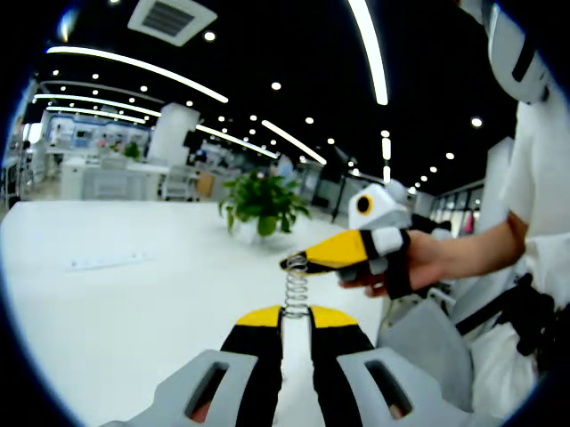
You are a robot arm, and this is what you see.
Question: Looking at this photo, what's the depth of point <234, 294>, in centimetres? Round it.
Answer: About 41 centimetres

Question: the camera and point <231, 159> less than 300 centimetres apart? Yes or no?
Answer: No

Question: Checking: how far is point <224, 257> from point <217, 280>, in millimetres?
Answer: About 139 millimetres

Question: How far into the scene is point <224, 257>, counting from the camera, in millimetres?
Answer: About 573 millimetres

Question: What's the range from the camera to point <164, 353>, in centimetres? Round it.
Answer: About 18 centimetres

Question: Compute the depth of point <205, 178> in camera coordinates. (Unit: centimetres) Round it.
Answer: About 371 centimetres

